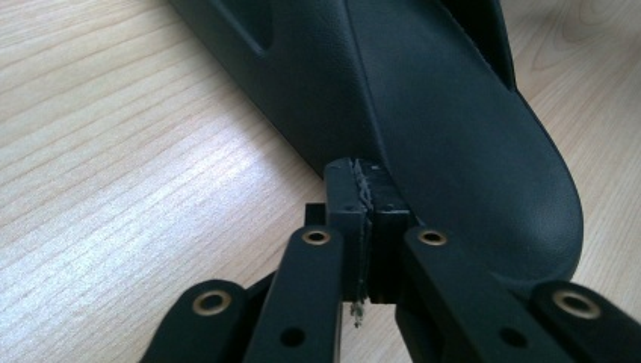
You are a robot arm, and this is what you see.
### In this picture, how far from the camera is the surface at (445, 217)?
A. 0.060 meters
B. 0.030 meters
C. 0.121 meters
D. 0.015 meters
C.

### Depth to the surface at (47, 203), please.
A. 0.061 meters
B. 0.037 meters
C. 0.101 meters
C.

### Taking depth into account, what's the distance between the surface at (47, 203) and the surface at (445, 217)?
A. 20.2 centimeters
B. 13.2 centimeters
B.

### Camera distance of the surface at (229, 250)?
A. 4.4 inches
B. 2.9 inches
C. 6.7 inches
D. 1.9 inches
A.

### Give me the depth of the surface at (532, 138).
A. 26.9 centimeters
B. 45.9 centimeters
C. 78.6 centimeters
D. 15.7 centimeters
D.

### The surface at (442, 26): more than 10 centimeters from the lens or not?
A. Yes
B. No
A.

